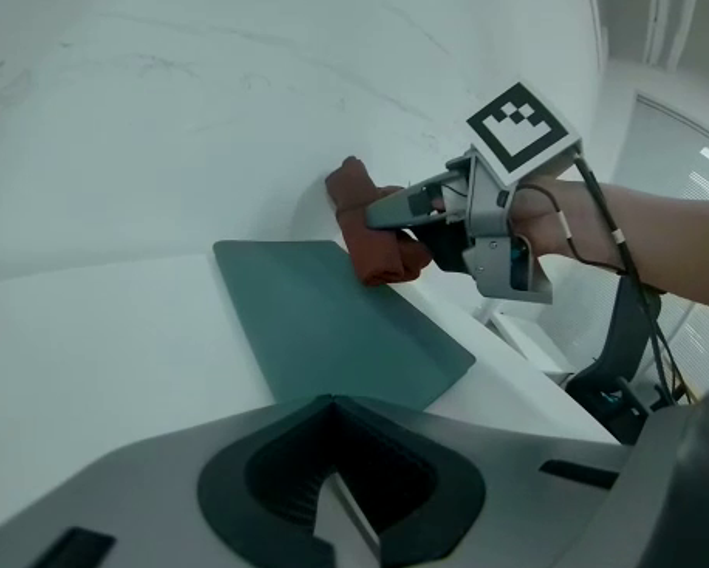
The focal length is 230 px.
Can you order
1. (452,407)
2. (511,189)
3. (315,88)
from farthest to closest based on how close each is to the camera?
1. (315,88)
2. (452,407)
3. (511,189)

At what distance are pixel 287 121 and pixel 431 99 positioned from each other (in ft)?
0.745

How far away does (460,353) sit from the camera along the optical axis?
195 mm

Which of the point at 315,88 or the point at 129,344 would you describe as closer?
the point at 129,344

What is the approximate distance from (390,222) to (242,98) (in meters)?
0.179

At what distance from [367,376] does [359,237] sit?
149 mm

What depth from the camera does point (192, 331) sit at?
0.137 meters

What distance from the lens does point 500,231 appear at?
15.5cm

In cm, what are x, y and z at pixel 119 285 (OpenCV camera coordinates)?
(-19.1, 0.0, 13.8)

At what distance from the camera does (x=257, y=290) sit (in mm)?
183

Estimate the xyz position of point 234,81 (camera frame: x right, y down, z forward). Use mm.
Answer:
(-99, -177, 149)

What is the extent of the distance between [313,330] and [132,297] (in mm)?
147

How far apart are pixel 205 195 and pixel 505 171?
0.811 feet

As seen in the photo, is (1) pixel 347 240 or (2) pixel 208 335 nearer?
(2) pixel 208 335

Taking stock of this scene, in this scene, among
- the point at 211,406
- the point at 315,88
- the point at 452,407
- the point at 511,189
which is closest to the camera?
the point at 211,406

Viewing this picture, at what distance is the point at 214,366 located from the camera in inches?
4.92

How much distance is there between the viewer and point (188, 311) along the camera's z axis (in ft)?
0.488

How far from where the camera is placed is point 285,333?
0.514 ft

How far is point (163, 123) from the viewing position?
13.3cm

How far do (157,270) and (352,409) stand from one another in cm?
20.6

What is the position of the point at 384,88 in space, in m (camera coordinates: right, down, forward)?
(0.041, -0.237, 0.238)

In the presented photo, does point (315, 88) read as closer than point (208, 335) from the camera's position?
No

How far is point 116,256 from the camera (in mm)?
154
